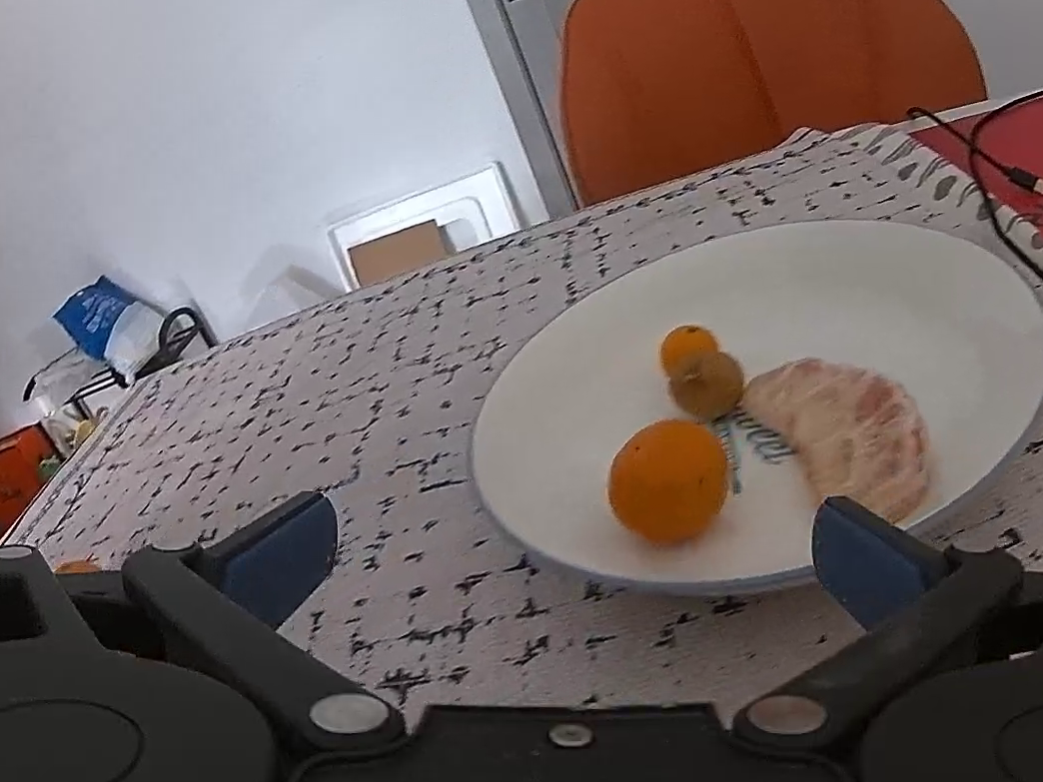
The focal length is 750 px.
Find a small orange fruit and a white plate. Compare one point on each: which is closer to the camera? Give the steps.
Small orange fruit: pixel (668, 475), depth ≈ 21.7 cm
White plate: pixel (912, 305), depth ≈ 27.5 cm
Comparison: 21.7 < 27.5
Closer to the camera: small orange fruit
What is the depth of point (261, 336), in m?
0.595
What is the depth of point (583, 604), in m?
0.230
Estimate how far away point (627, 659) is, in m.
0.204
